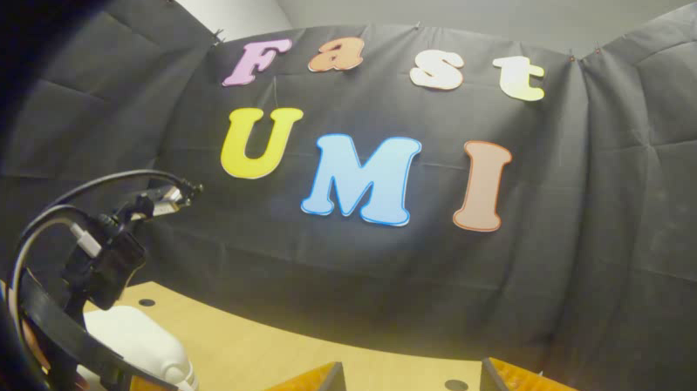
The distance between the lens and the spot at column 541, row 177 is 68.5 cm.
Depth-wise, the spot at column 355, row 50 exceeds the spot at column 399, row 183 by 14.9 cm.
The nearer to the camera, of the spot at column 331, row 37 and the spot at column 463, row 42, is the spot at column 463, row 42.
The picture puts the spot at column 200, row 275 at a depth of 89.4 cm.
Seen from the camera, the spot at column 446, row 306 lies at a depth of 69.1 cm.
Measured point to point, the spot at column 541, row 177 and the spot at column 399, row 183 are 44.0 cm apart.
